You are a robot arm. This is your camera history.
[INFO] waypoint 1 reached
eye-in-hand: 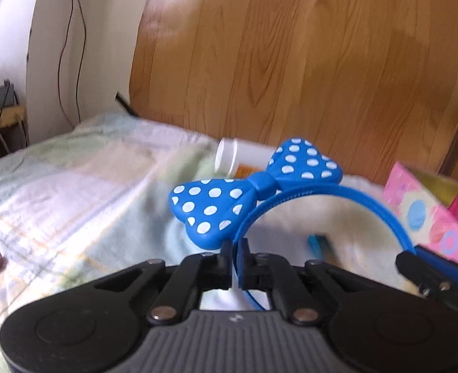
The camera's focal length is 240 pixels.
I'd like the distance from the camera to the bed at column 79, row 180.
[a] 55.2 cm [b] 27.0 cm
b
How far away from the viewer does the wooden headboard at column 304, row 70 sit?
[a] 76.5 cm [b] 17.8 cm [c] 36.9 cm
c
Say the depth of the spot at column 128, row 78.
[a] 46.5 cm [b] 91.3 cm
a
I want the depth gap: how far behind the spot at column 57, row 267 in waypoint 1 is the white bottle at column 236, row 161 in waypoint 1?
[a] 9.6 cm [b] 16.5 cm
b
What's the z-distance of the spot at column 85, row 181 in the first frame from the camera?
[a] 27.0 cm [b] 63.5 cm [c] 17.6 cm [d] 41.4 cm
a
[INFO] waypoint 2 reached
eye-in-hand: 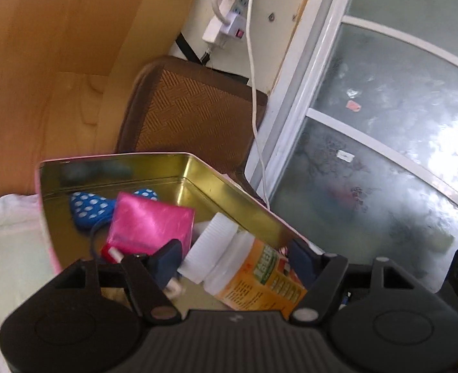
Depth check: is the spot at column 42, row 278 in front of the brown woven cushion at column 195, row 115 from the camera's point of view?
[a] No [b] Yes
b
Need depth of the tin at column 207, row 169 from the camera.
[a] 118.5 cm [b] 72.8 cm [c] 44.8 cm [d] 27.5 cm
c
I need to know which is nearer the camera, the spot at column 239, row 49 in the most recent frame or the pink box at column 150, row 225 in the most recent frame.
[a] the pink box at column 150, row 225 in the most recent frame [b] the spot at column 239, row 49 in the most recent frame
a
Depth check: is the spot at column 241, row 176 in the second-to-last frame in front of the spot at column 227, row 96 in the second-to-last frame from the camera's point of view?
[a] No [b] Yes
b
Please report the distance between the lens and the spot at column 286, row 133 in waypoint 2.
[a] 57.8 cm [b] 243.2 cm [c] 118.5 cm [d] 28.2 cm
a
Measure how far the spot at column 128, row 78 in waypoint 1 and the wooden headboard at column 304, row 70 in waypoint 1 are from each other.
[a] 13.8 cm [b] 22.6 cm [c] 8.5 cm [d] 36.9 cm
d
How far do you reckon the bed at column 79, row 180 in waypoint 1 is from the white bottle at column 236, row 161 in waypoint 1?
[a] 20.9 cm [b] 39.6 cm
a
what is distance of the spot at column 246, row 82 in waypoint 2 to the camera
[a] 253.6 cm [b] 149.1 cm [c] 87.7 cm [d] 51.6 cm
d
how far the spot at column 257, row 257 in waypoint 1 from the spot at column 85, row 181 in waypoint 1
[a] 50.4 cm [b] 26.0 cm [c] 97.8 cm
b
